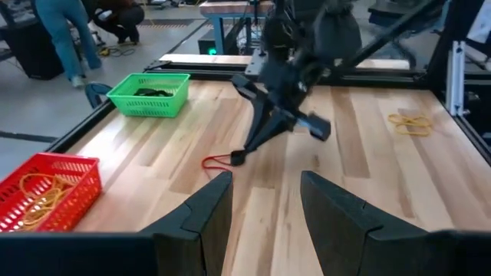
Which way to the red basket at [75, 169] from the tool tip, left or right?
Left

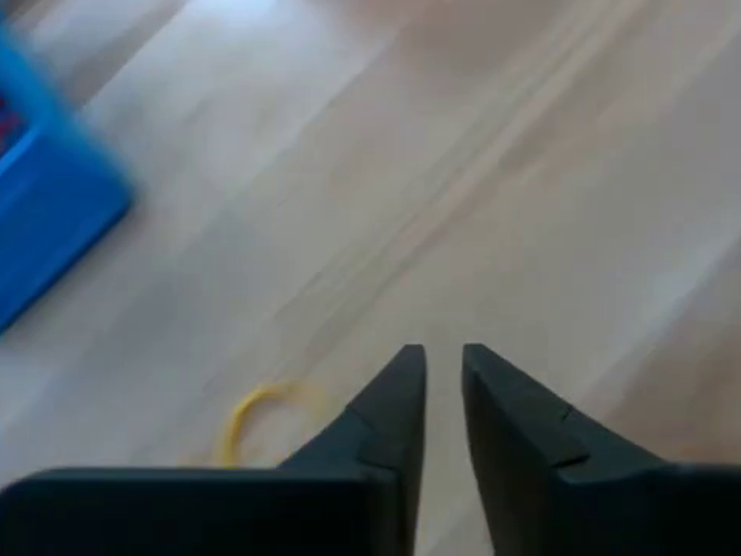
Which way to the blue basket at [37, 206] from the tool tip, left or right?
Left

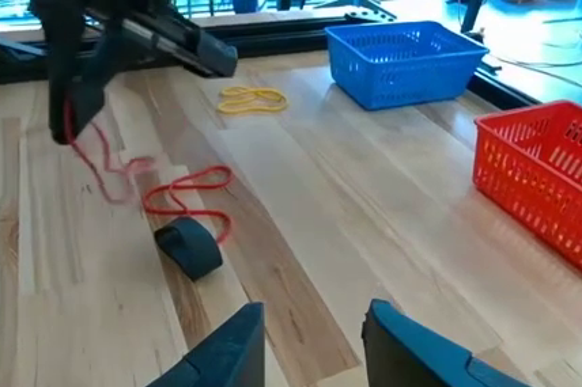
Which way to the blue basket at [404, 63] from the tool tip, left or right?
Right

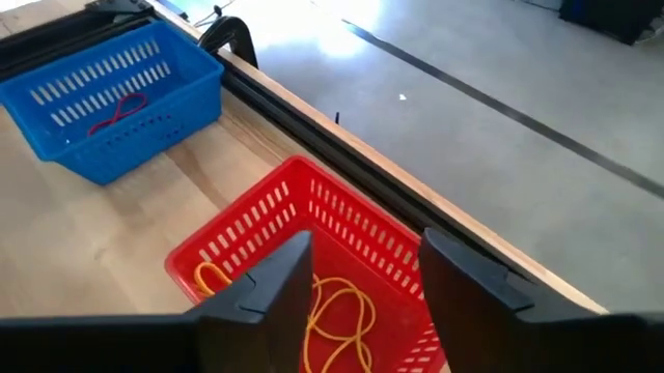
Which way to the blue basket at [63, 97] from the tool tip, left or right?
Left

